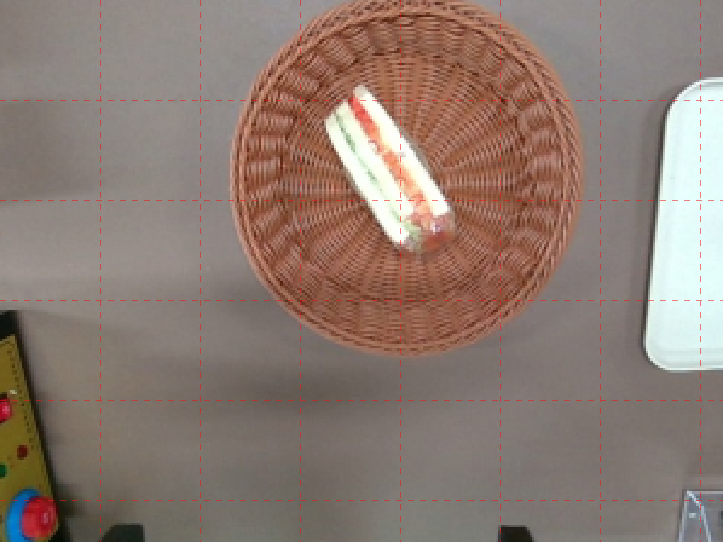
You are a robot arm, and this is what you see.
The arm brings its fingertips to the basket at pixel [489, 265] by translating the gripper 12.6 centimeters to the right, 5.7 centimeters up and 40.5 centimeters forward.
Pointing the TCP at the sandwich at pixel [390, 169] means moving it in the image up.
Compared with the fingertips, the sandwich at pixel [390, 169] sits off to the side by 2.9 centimeters to the right.
